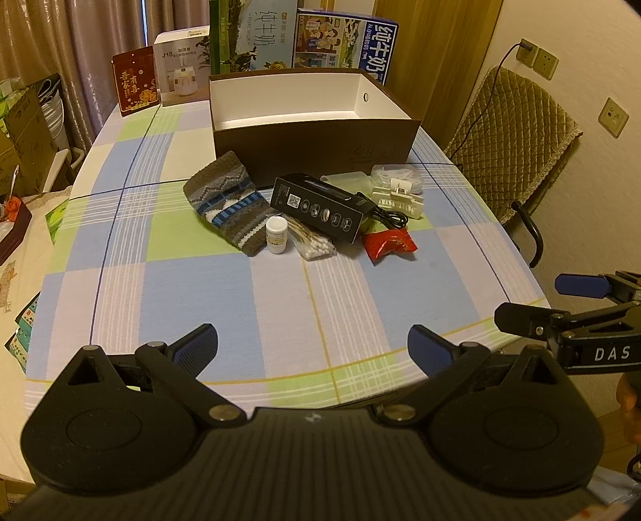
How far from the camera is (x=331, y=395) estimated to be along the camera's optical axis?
0.944 feet

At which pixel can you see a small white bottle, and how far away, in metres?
(277,235), 0.372 metres

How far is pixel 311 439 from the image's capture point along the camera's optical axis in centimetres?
5.2

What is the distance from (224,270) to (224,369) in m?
0.129

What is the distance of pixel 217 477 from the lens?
4.0cm

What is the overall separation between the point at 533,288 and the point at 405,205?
10.27 inches

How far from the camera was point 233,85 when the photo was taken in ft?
1.738

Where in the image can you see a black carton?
(320, 206)

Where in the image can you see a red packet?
[134, 83]

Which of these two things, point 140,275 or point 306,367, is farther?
point 140,275

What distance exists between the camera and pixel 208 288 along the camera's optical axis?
13.81 inches

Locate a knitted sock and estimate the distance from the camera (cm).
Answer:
[226,200], 39.2 cm

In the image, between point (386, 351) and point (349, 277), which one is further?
point (349, 277)

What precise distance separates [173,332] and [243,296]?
0.096 m

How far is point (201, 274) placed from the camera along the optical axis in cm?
36.2

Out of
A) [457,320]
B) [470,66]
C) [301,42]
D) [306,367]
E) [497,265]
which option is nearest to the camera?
[306,367]

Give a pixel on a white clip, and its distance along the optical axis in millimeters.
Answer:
(398, 196), 470 millimeters

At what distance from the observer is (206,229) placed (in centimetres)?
40.8

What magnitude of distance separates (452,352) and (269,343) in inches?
9.96

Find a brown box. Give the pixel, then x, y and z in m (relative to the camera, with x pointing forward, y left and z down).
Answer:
[313,144], at (0.455, -0.001, -0.175)

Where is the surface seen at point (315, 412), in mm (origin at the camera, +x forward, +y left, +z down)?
(60, -1, 35)

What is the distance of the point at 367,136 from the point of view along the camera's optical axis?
474 millimetres

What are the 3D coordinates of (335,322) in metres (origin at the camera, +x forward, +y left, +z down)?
(0.337, -0.027, 0.078)
